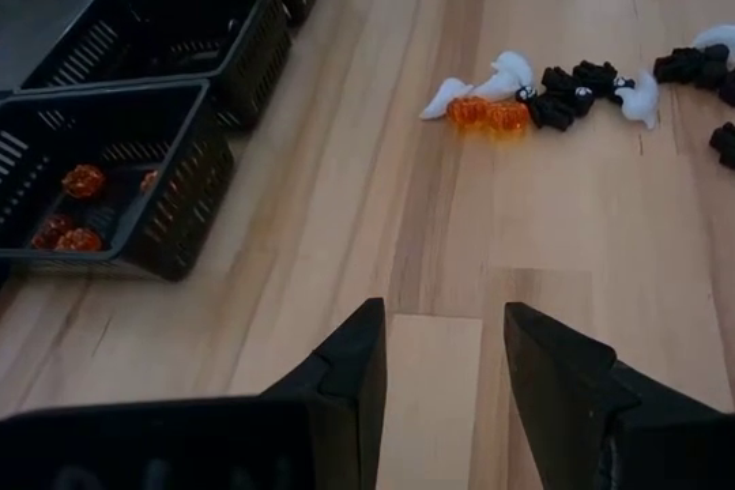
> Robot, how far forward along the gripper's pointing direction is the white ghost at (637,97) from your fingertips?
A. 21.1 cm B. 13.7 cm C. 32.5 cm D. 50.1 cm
B
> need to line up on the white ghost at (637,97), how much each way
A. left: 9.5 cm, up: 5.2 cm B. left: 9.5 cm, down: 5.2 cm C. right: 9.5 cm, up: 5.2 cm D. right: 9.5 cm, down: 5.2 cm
C
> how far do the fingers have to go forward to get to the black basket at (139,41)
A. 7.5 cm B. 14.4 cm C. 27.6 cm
C
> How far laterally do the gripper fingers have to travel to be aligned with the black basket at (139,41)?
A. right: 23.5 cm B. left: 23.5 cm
B
